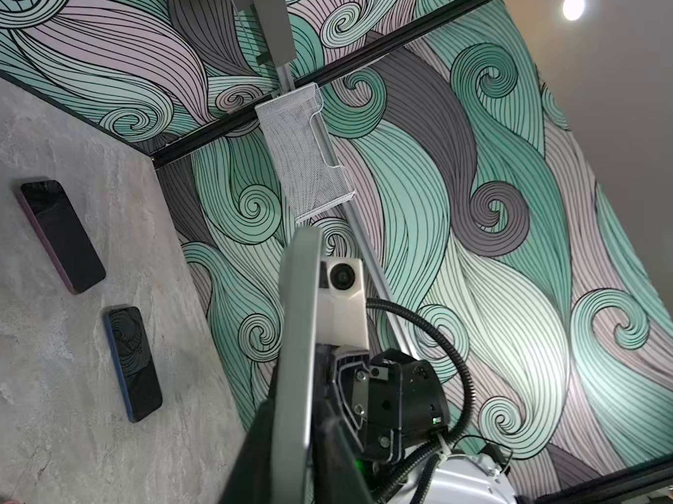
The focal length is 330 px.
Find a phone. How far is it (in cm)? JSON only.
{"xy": [43, 200], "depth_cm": 43.1}
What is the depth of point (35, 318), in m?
0.37
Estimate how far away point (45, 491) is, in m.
0.31
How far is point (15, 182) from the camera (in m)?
0.41
